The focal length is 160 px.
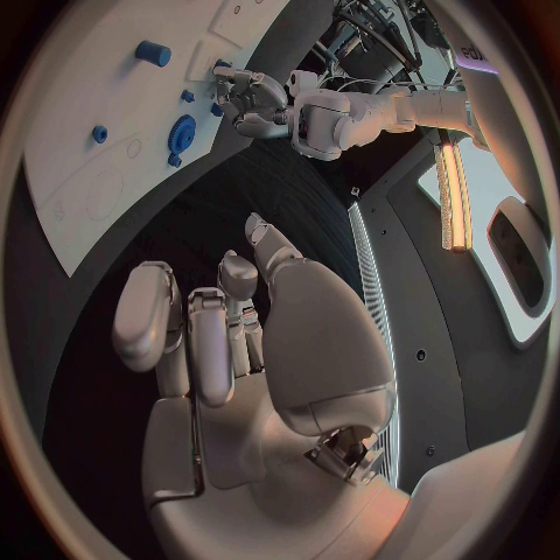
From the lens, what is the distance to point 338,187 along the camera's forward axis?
107.00 inches

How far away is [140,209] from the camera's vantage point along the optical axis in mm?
230

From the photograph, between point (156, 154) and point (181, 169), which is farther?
point (181, 169)

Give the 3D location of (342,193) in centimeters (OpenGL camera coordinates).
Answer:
(130.8, 137.7, -276.8)

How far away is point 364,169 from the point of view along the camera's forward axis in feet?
7.510

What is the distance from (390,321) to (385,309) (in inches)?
4.85

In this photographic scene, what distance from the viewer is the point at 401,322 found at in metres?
1.173

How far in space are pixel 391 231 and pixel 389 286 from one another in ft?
2.186

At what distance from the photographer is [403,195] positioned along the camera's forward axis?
5.547 ft

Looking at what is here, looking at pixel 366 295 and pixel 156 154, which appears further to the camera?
pixel 366 295

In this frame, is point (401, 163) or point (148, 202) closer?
point (148, 202)

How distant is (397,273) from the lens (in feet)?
4.635

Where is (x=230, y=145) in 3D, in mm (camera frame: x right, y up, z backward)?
(-167, 397, -483)

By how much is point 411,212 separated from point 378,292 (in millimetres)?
987

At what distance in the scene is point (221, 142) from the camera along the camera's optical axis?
1.320 ft

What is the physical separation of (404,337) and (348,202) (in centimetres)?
240.7

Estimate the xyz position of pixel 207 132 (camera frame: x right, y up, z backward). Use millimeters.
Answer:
(-159, 272, -280)

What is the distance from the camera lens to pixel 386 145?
1.917m

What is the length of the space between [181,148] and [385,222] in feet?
7.782

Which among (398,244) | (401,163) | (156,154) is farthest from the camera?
(401,163)

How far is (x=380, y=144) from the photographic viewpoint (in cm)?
194.3

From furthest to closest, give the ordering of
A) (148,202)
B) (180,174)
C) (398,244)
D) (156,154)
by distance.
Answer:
1. (398,244)
2. (180,174)
3. (148,202)
4. (156,154)

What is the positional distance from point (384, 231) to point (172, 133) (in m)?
2.300
